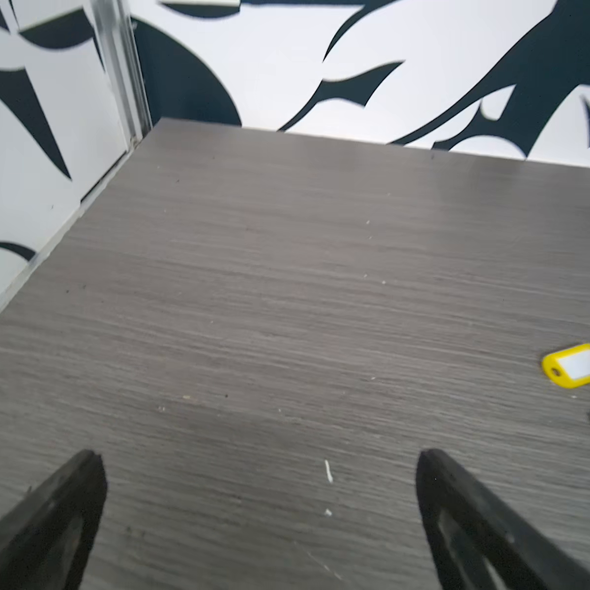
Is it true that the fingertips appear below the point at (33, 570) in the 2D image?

no

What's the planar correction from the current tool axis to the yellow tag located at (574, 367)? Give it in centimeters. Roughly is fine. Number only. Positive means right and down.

[21, 6]

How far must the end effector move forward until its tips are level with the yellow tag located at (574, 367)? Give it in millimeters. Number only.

108

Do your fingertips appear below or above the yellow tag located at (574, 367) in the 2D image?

below

